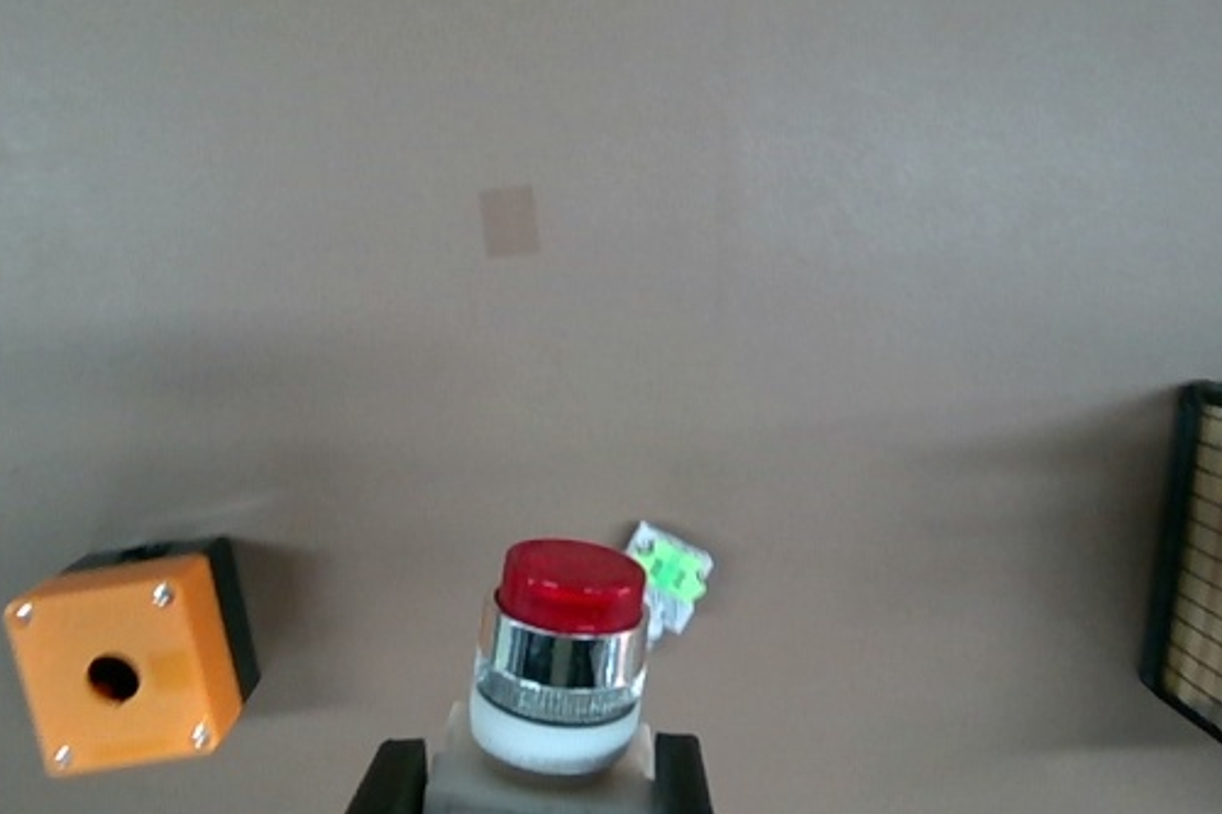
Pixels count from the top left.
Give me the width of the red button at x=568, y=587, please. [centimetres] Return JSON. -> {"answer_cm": 2.2}
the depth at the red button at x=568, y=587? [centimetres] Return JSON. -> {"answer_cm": 14.0}
